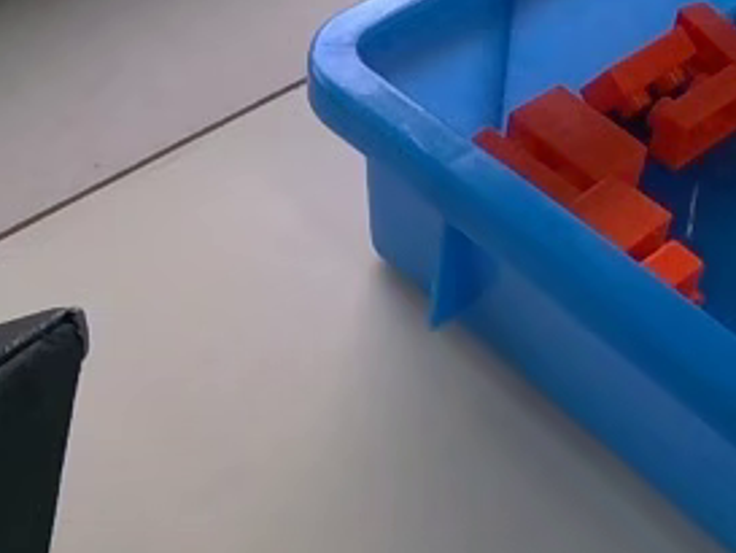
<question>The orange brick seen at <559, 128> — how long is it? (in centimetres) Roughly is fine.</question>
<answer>3</answer>
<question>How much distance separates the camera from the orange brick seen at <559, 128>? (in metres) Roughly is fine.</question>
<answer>0.24</answer>
